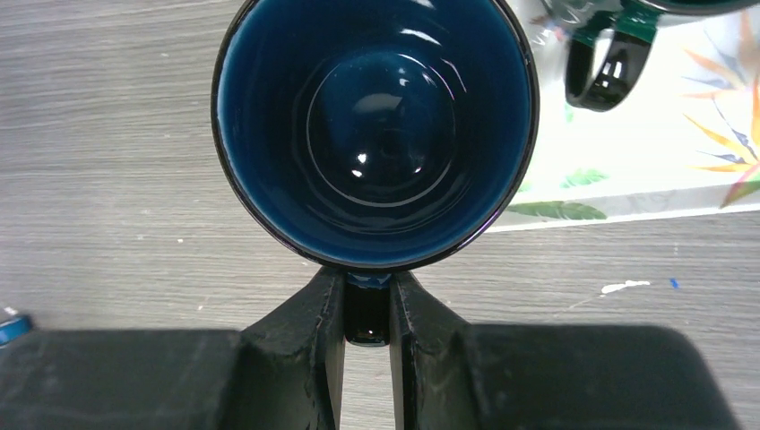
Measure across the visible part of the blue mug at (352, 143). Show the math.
Physical size: about 8.7 cm
Endpoints: (216, 143), (533, 143)
Size in pixels = 533 - 216 = 317 px
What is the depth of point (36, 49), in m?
0.267
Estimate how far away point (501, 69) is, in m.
0.107
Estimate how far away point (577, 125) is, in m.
0.219
